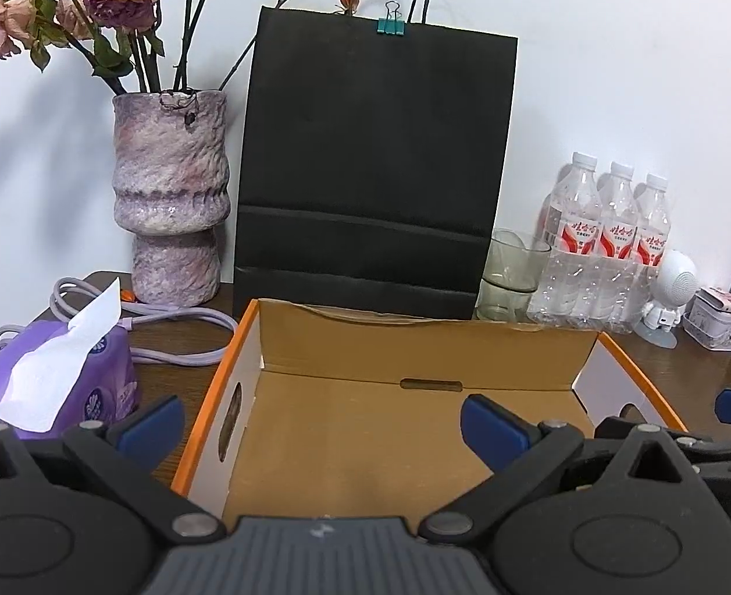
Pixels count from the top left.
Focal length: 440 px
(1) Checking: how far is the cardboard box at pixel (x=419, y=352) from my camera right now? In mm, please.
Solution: about 381 millimeters
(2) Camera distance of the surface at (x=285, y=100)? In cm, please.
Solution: about 37.6 centimeters
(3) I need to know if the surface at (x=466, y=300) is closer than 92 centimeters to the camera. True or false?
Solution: true
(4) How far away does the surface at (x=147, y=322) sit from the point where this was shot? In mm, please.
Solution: about 425 millimeters
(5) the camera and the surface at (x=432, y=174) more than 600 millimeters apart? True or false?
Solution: false
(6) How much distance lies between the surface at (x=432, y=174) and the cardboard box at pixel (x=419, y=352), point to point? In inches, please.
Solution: about 6.6 inches
